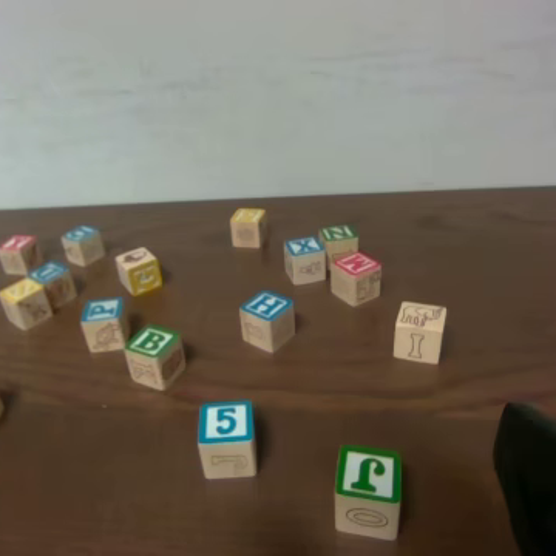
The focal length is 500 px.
What's the depth of the block located at [368, 470] in this frame? In meters, please. A rough figure will do.
=> 0.24m
how far away is the block located at [368, 470] from the cube located at [419, 325]
In meters, please. A rough figure will do.
=> 0.12m
How wide do my fingers need to spread to hold the cube located at [419, 325]? In meters, please. A rough figure will do.
=> 0.03m
